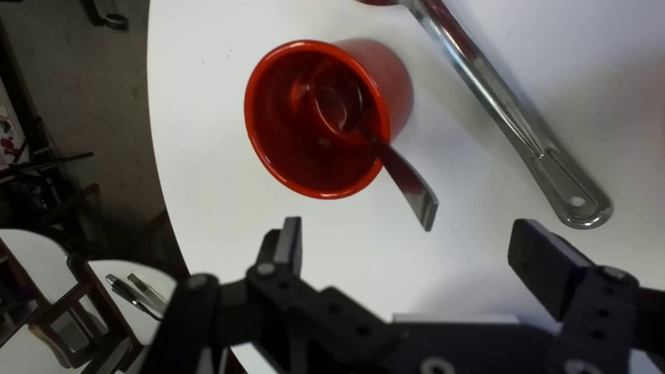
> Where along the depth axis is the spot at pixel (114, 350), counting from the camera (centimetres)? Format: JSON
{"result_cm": 131.8}
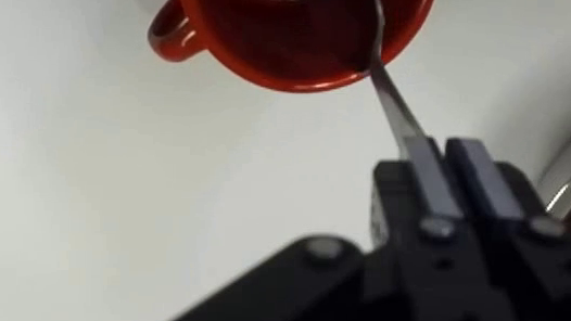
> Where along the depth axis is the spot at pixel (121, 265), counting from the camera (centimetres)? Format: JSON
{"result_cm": 41.8}
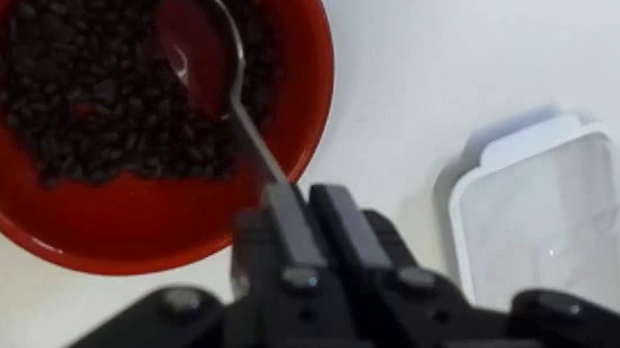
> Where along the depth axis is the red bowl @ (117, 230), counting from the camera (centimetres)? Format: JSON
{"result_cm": 36.6}
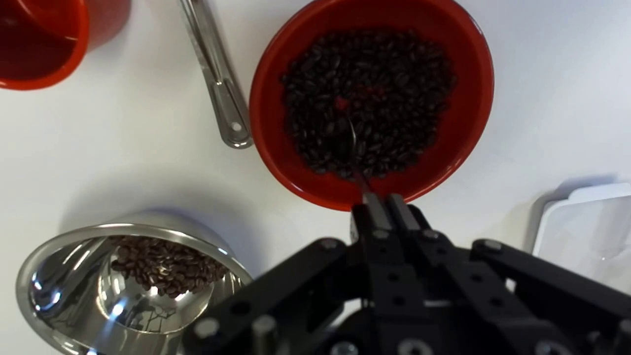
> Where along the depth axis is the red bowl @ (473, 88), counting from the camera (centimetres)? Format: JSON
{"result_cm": 24.6}
